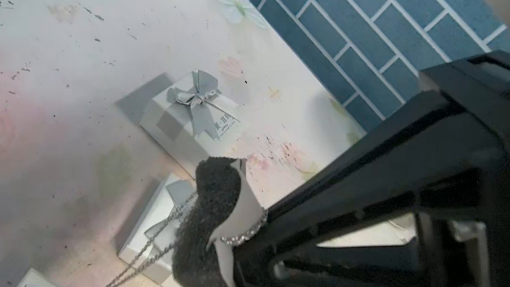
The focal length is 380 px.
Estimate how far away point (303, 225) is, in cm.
10.6
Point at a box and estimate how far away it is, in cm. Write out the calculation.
Location: (195, 138)
Endpoints: (164, 148), (226, 97)
Apparent span = sqrt((226 - 164)**2 + (148 - 97)**2) = 80 px
True span ~ 7.2 cm
Depth = focal length * true span / apparent span = 380 * 7.2 / 80 = 34.2 cm
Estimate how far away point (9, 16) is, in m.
0.32
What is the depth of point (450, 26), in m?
0.51
